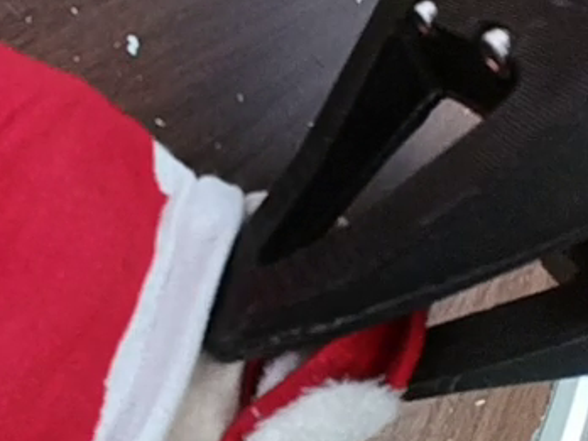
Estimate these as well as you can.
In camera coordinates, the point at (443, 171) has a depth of three inches.
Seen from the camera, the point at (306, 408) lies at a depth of three inches.
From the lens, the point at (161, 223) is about four inches away.
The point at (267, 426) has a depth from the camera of three inches.
